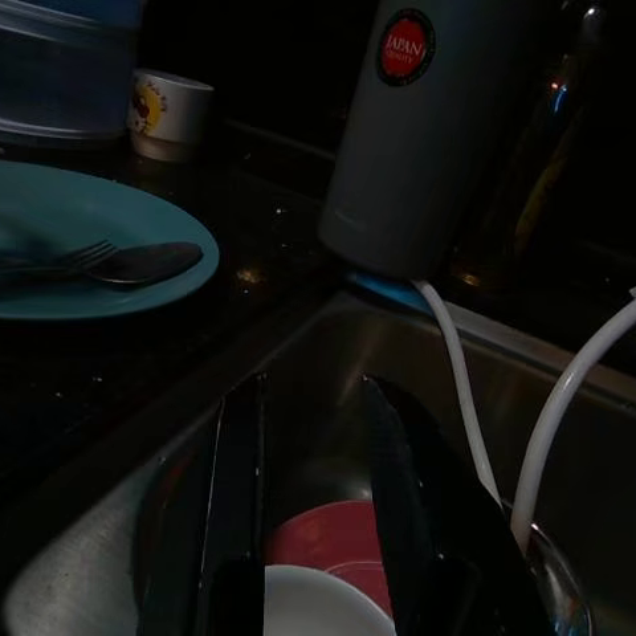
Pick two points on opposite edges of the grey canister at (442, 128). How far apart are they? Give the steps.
True size ≈ 11.4 cm
Endpoints: (355, 94), (493, 148)
Size in the image = sqrt((493 - 355)^2 + (148 - 94)^2) = 148 px
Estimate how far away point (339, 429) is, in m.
0.449
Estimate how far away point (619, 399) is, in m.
0.399
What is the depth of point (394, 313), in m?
0.431
